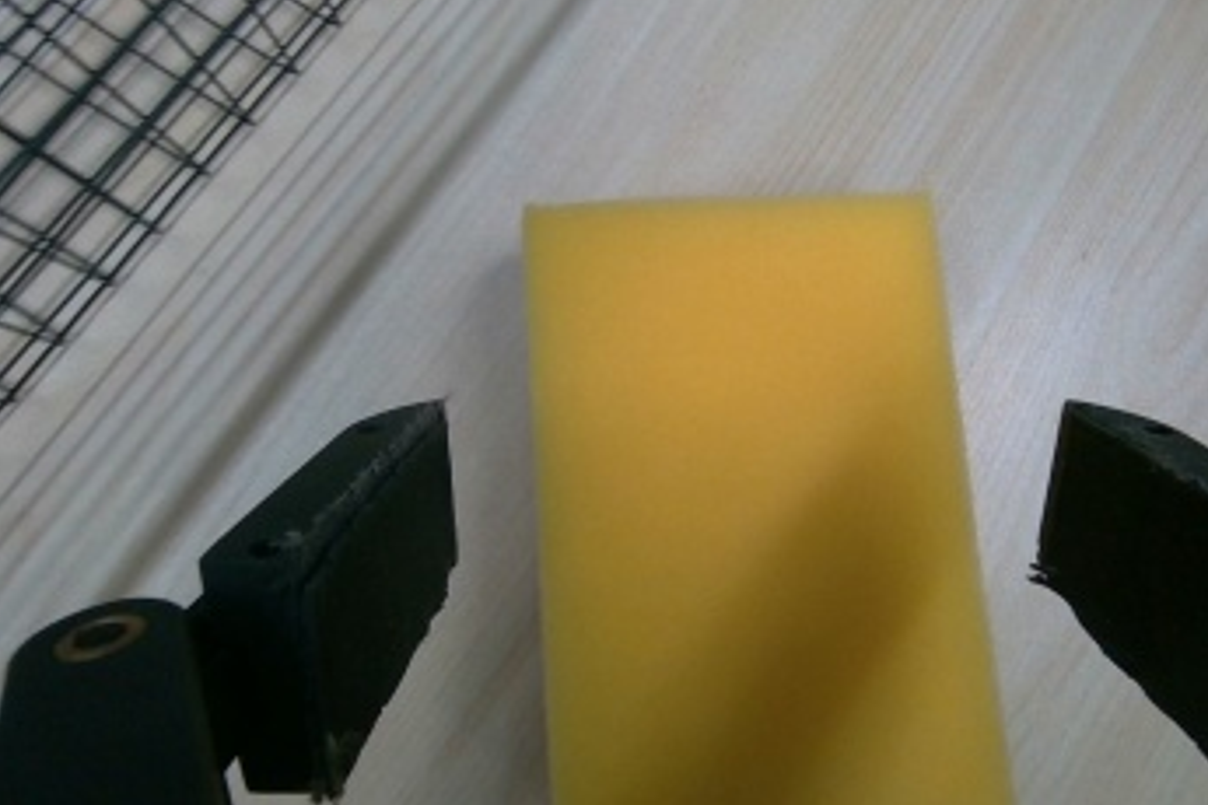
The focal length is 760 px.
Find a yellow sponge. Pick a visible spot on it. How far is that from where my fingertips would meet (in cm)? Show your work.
Where the fingertips would meet: pixel (747, 442), depth ≈ 11.4 cm
Yellow sponge: pixel (768, 656), depth ≈ 11.6 cm
Ahead = object depth - fingertip depth = 11.6 - 11.4 = 0.2 cm
Right of the fingertips ≈ 0.3 cm
Down from the fingertips ≈ 3.3 cm
Straight-line distance = √(ahead² + right² + down²) = √(0.2² + 0.3² + 3.3²) = 3.3 cm
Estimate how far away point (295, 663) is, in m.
0.063
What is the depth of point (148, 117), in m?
0.141
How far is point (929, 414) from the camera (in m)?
0.125
